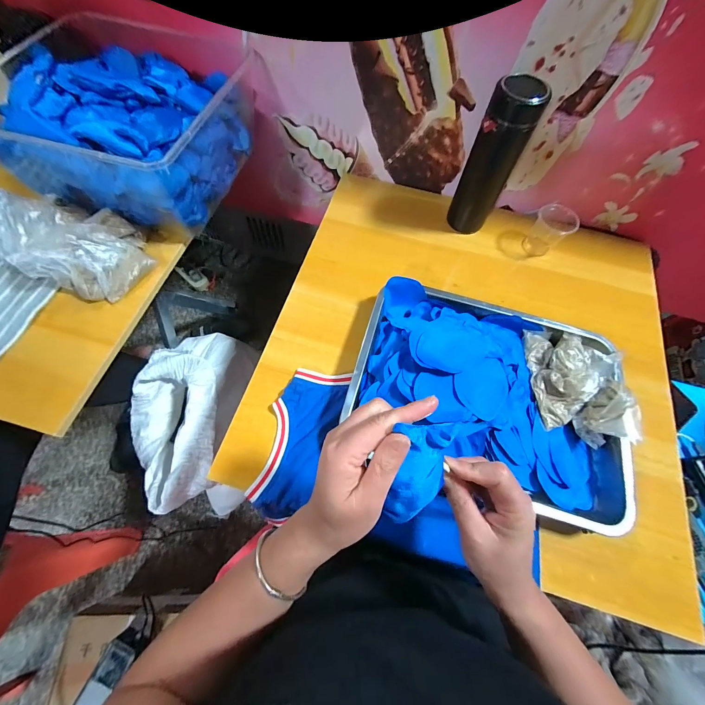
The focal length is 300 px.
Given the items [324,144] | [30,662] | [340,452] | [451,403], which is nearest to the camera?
[340,452]

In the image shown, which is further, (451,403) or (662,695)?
(662,695)

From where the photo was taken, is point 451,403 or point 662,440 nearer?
point 451,403

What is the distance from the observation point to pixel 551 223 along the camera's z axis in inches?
21.84

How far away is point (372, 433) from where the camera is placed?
203 millimetres

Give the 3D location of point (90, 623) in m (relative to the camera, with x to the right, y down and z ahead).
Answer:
(-0.552, 0.572, 0.639)

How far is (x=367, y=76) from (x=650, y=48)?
39.3 centimetres

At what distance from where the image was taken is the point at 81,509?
840 millimetres

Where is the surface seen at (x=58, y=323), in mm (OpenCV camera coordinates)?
(-414, -41, 426)

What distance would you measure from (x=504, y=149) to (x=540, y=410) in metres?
0.387

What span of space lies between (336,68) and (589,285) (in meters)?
0.567

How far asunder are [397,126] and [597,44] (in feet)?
0.950

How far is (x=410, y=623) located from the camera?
10.48 inches

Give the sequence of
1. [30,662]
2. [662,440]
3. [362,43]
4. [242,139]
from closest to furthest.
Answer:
[662,440], [362,43], [242,139], [30,662]

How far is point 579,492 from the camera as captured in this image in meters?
0.390

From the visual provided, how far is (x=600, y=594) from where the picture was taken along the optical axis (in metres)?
0.365

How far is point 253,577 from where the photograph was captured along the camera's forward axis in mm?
237

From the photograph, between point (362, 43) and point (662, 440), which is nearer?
point (662, 440)

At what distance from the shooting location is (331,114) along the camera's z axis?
0.578 meters

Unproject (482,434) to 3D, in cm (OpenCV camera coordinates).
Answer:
(16.6, 10.4, 38.6)

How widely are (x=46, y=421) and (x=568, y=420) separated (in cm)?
66.8

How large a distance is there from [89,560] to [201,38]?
1121 mm

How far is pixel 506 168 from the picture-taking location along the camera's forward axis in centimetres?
48.1
